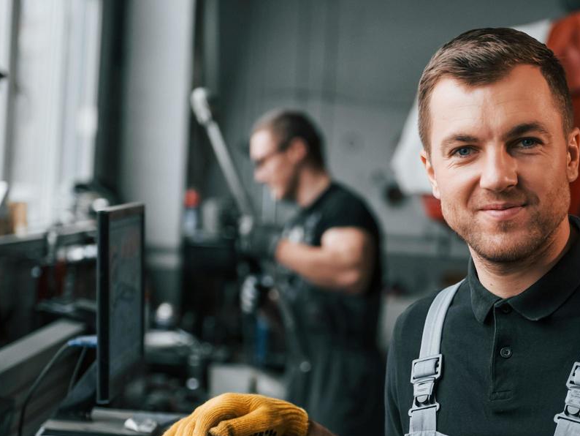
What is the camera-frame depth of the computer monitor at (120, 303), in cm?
215.0
